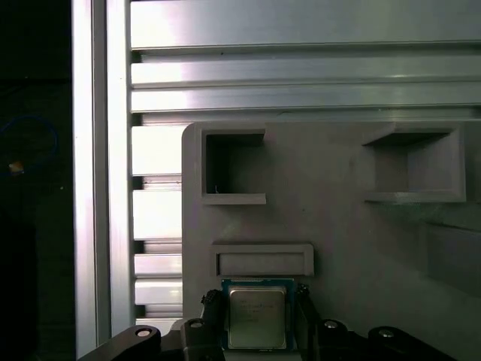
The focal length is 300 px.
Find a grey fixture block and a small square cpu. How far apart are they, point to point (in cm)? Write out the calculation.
Grey fixture block: pixel (266, 259), depth ≈ 16.8 cm
Small square cpu: pixel (259, 313), depth ≈ 15.1 cm
Difference in the image plane ≈ 2.4 cm
Depth difference = 16.8 - 15.1 = 1.7 cm
Straight-line distance = √(difference in the image plane² + depth difference²) = √(2.4² + 1.7²) = 2.9 cm
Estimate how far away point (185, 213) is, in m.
0.180
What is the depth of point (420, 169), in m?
0.164
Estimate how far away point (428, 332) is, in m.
0.176
